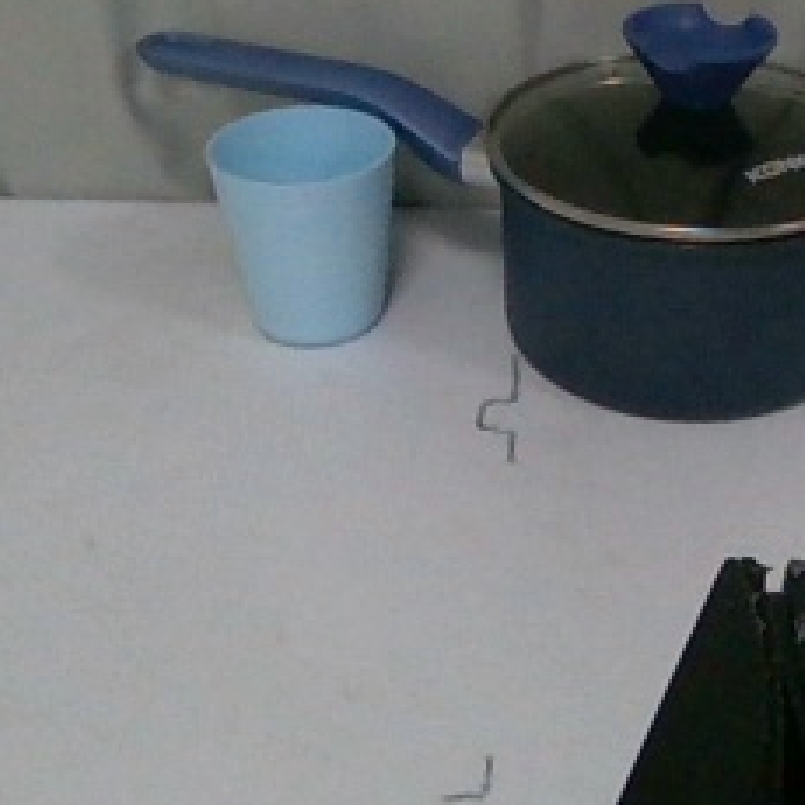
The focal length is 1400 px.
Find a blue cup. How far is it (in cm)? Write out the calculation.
Pixel: (306, 169)
Edges: (301, 106), (301, 344)
Size in pixels = 344 - 106 = 238 px
Actual size ≈ 10.2 cm
Depth = focal length × actual size / size in pixels = 1400 × 10.2 / 238 = 60.0 cm
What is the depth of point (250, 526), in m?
0.500
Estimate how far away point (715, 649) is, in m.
0.087
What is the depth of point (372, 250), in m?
0.589
